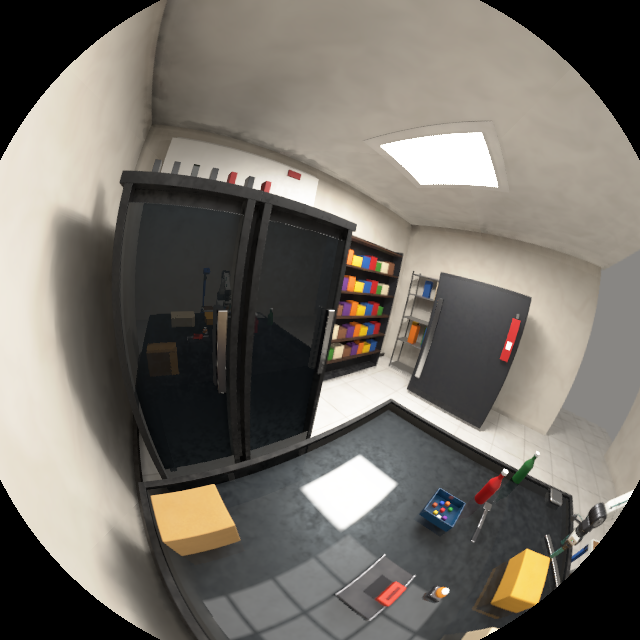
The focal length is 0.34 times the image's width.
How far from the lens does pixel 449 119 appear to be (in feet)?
2.730

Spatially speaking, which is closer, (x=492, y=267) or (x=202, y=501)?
(x=202, y=501)

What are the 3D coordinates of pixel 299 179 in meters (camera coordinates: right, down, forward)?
(-0.236, -1.618, 2.112)

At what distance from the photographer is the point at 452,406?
2586 millimetres

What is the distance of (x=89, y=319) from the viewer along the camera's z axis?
75.4 centimetres

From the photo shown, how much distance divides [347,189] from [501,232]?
263.7cm

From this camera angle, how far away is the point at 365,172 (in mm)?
2178

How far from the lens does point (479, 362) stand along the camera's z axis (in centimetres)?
231.9

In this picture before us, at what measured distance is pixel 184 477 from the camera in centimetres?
56.7

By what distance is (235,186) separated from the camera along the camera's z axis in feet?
2.302

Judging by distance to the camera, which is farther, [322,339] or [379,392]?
[379,392]

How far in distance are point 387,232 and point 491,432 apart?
377.6cm

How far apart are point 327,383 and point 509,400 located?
3.275m

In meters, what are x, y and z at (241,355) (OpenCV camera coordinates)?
(-0.396, 0.179, 1.028)

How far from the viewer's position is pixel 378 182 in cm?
238.8

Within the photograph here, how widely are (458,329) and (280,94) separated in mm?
3280

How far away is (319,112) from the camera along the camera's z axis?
1.146 m

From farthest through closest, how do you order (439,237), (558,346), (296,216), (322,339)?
(439,237) > (558,346) > (322,339) > (296,216)

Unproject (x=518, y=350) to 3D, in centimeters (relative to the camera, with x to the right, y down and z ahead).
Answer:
(330.4, 50.8, 248.3)

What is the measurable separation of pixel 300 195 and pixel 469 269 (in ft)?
10.207

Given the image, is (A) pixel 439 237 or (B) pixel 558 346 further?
(A) pixel 439 237

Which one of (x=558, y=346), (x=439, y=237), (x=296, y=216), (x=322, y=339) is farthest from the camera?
(x=439, y=237)

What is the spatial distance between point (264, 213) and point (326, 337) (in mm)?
742
